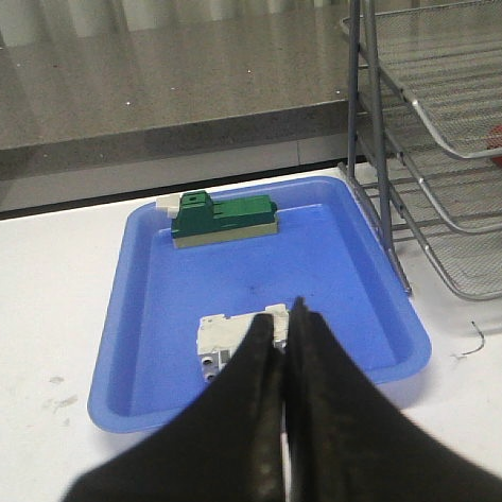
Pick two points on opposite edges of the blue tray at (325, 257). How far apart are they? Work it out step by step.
True size ~ 25.7 cm
Edges: (105, 325), (390, 268)
Apparent size = sqrt((390 - 105)**2 + (325 - 268)**2) = 291 px
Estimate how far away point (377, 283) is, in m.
0.472
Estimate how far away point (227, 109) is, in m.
0.690
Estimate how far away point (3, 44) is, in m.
1.187
